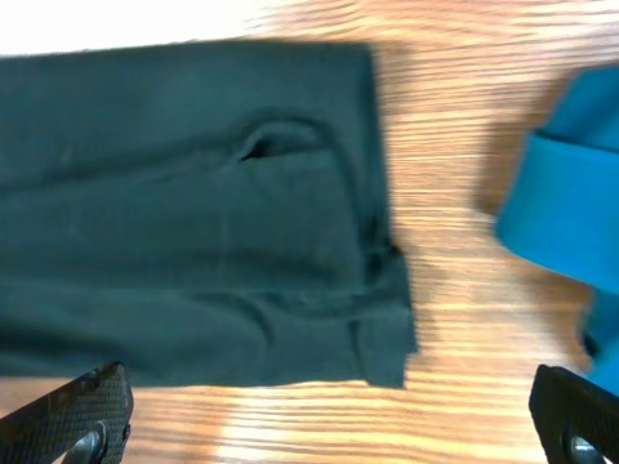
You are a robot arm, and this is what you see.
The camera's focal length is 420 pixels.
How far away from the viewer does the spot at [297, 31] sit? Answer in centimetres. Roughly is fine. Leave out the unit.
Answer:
16
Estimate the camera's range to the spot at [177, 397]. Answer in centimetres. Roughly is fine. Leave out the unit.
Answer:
29
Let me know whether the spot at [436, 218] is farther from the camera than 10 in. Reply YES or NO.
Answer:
NO
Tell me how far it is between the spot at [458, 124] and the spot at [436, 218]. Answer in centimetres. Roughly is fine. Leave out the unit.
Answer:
4
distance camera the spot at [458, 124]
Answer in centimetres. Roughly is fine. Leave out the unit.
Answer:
16
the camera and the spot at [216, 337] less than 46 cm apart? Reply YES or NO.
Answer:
YES
